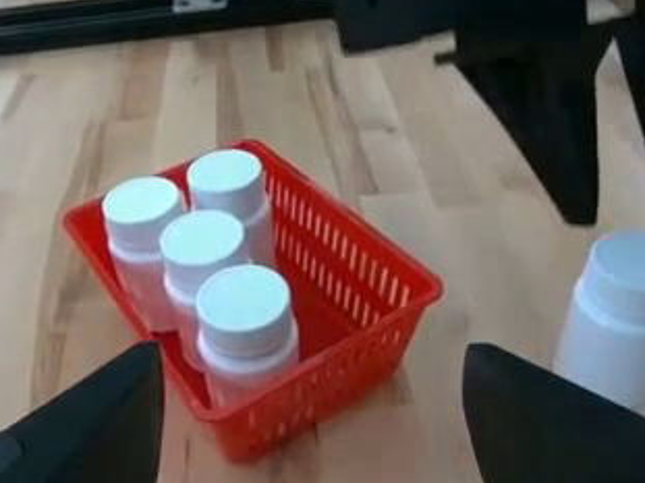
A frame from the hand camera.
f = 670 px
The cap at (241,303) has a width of 34mm.
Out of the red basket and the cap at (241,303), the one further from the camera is the red basket.
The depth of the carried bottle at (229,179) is 312mm.
